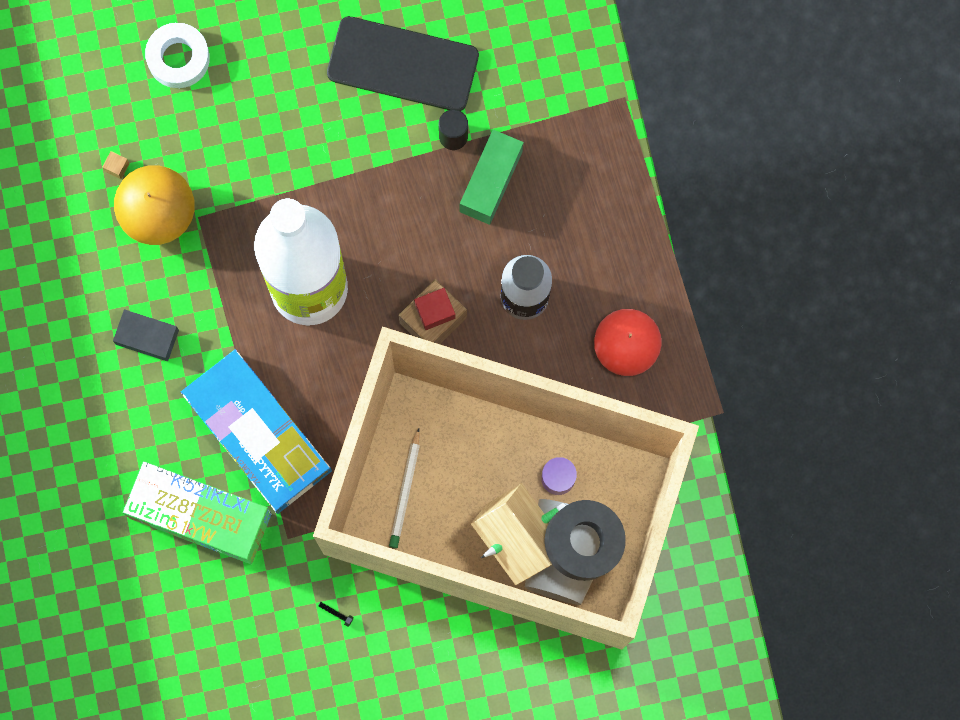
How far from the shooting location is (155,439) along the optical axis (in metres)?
2.370

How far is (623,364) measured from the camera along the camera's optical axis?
91.95 inches

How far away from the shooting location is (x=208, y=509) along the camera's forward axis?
2304 millimetres

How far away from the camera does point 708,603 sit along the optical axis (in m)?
2.346

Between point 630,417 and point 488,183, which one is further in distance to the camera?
point 488,183

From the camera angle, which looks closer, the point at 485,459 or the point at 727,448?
the point at 485,459

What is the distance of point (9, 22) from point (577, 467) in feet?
2.364

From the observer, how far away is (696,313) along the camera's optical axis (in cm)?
328.2

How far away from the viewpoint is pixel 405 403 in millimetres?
2374

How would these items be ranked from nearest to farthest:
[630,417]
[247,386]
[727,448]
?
[630,417], [247,386], [727,448]

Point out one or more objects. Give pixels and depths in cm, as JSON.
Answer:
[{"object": "cylinder", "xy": [558, 476], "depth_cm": 233.2}, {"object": "bottle", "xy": [526, 287], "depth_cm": 228.4}]

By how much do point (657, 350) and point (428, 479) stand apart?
0.253m

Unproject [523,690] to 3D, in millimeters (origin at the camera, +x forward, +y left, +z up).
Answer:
(2330, -41, -315)

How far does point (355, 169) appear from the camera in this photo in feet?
7.935

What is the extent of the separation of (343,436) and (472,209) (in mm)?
254

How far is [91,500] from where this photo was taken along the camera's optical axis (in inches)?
92.87

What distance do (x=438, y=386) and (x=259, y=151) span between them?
0.296 metres

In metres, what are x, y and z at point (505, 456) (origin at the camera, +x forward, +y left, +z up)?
(2.366, -0.025, -0.093)
